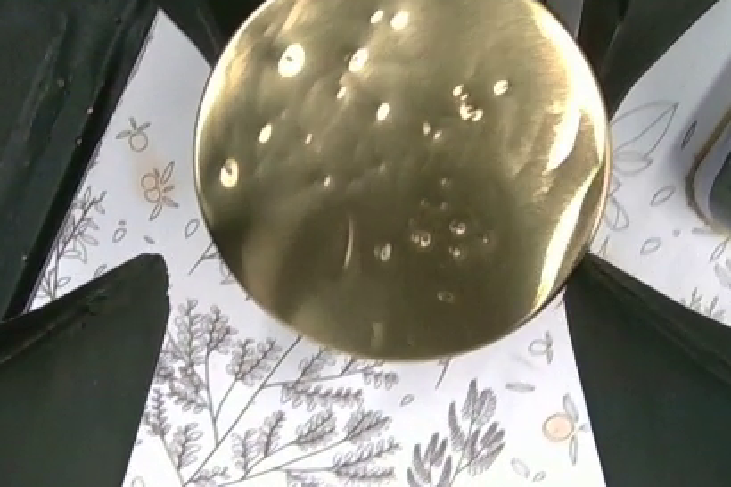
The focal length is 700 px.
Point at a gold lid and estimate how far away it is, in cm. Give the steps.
Pixel: (400, 154)
Opposite edges: (233, 41), (571, 267)
Size in pixels = √((571 - 233)² + (267 - 41)²) = 407 px
Actual size ≈ 7.9 cm
Distance from the camera = focal length × actual size / size in pixels = 700 × 7.9 / 407 = 13.6 cm
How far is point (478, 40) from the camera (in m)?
0.131
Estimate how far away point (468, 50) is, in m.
0.132
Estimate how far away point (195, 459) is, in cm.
23.4
